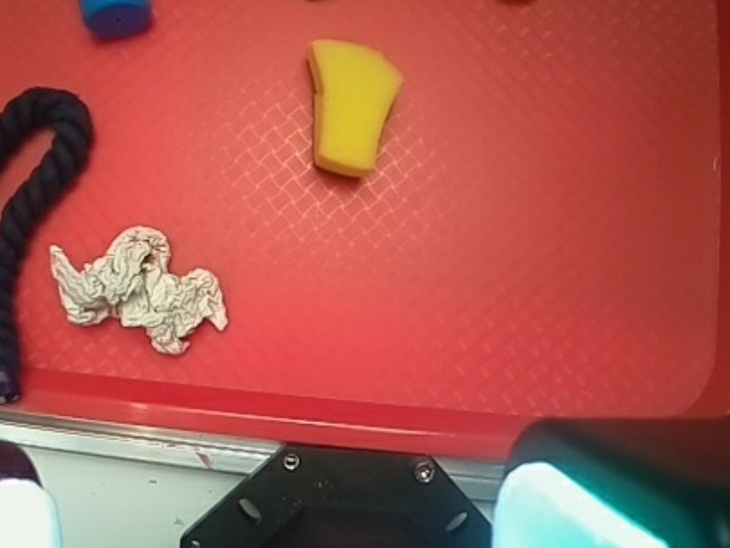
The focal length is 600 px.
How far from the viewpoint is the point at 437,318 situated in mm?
292

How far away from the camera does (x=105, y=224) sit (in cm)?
27.2

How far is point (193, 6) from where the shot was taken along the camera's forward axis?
0.286 meters

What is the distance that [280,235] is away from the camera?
28.3 centimetres

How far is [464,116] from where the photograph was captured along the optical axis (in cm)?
30.1

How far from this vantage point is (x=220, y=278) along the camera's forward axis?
278 mm

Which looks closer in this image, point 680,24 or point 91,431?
point 91,431

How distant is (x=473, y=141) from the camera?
0.985 feet

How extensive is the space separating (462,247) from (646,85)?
12.8cm

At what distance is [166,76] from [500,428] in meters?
0.232

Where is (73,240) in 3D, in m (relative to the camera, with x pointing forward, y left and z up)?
(0.269, 0.140, 0.016)

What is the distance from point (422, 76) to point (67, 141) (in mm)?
176

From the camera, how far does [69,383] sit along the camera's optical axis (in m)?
0.261

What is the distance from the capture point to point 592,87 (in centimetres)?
31.1

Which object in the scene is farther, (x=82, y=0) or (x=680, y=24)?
(x=680, y=24)

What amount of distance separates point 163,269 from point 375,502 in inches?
5.57

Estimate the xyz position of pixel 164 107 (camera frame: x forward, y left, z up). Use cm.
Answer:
(28.0, 9.7, 8.2)

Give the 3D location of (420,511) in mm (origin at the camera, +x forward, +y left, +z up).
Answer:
(271, -25, -105)

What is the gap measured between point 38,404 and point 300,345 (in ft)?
0.409
